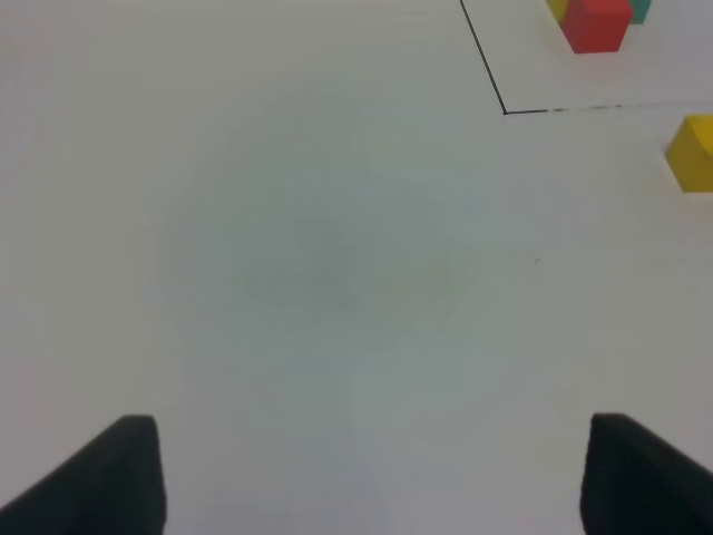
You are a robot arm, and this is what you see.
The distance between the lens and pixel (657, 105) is 21.8 inches.
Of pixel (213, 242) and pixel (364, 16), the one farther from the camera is pixel (364, 16).
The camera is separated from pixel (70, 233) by 17.6 inches.
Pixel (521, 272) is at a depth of 17.4 inches.
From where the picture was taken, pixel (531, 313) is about 16.6 inches away.
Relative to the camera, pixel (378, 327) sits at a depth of 16.2 inches.
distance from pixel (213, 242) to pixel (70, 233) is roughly 3.6 inches
